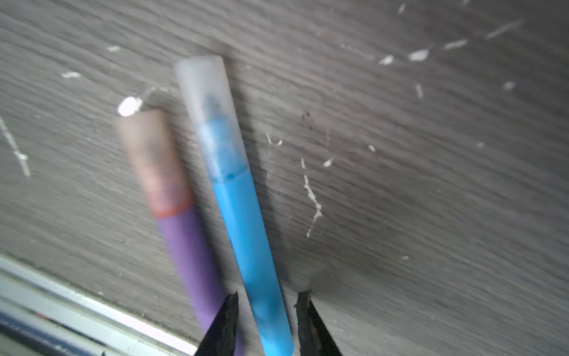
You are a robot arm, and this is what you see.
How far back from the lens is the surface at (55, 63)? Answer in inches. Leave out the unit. 3.0
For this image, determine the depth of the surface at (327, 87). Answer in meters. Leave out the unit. 0.070
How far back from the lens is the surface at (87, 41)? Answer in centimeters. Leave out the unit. 7.2
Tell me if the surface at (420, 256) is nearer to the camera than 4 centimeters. No
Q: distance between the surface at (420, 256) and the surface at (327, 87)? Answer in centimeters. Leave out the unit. 7.2
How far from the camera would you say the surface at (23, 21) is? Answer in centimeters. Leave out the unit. 7.2
